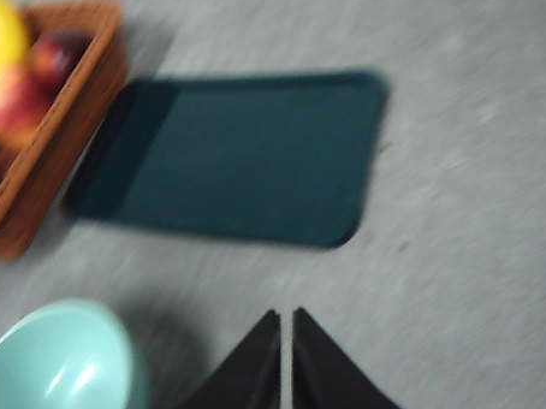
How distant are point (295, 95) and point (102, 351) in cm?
24.6

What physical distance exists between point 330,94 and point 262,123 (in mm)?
60

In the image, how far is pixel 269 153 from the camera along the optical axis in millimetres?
428

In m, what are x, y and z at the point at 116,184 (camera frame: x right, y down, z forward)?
(-0.136, -0.017, 0.473)

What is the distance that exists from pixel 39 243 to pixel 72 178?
64mm

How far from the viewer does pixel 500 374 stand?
29.2 centimetres

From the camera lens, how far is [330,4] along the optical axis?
0.50 metres

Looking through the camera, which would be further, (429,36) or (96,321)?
(429,36)

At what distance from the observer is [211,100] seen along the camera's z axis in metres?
0.48

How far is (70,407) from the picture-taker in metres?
0.38

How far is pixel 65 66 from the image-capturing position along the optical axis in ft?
1.66

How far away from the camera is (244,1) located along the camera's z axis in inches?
21.49

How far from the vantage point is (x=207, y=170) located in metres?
0.44

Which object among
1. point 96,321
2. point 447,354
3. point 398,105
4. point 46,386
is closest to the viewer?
point 447,354

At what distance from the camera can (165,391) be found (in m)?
0.36

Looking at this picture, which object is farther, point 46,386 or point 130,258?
point 130,258

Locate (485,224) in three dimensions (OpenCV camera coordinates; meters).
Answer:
(0.133, 0.012, 0.337)

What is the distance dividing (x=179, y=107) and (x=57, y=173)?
0.12 metres

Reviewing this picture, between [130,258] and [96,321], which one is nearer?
[96,321]

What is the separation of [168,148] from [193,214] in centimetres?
8.0

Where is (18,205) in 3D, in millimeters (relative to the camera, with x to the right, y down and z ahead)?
(-206, 0, 447)

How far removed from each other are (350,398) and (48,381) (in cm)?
35.0

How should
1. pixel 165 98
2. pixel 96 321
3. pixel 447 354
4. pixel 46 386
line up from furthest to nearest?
pixel 165 98
pixel 46 386
pixel 96 321
pixel 447 354
